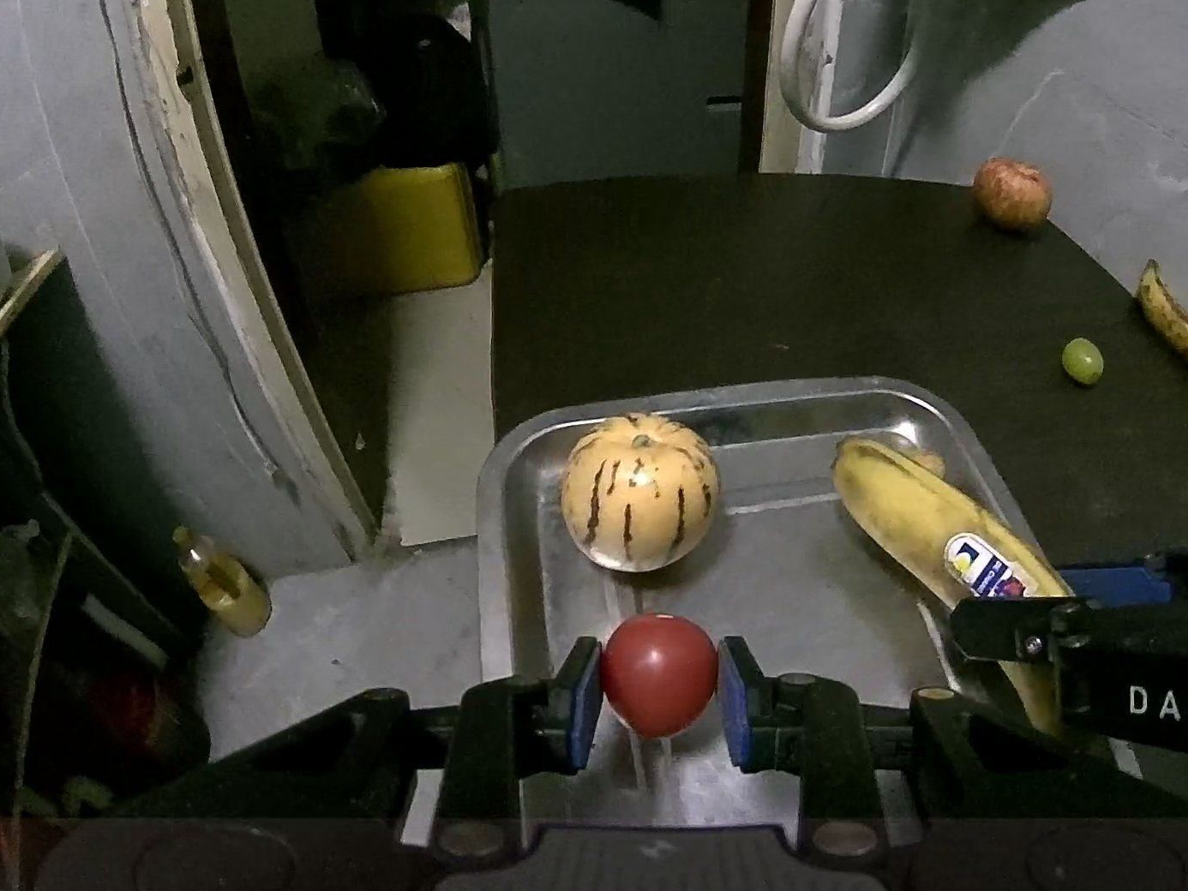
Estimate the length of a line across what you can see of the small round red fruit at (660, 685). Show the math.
Real size: about 3.2 cm
Opposite edges: (660, 614), (660, 739)
Apparent size = 739 - 614 = 125 px
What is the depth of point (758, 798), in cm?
17.9
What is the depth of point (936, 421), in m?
0.265
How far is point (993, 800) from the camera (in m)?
0.063
